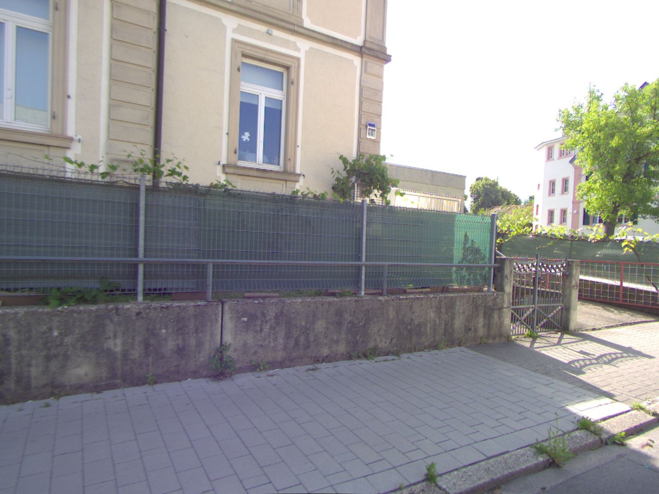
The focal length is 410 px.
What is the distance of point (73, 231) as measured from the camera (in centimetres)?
343

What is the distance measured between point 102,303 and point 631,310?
10525 millimetres

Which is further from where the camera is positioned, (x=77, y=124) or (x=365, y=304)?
(x=77, y=124)

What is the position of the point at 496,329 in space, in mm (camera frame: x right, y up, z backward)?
(2487, -1185, -6145)

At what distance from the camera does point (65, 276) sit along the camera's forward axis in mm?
3433

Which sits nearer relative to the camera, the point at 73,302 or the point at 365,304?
the point at 73,302

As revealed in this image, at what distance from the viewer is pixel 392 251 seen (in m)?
5.28

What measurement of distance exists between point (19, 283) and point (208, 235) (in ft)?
5.26

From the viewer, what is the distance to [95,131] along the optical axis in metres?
5.88

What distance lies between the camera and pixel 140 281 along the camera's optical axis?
147 inches

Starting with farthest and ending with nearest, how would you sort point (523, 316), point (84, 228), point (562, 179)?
point (562, 179) → point (523, 316) → point (84, 228)

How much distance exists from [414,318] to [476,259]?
1401mm

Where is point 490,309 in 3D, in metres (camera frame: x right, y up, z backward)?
(2.37, -0.89, -6.07)

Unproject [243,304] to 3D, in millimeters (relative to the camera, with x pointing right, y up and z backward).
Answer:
(-867, -559, -4045)

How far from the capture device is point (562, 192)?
39.9 metres

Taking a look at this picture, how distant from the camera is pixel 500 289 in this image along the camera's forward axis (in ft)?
20.2

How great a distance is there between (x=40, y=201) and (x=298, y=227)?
243 centimetres

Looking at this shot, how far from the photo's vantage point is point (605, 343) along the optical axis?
6135 millimetres

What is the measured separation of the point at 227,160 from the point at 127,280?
402cm

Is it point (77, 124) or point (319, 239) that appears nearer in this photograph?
point (319, 239)

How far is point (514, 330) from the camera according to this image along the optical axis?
6.49 meters

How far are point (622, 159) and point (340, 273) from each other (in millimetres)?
25846

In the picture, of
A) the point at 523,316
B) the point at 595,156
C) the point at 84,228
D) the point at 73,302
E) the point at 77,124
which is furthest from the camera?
the point at 595,156
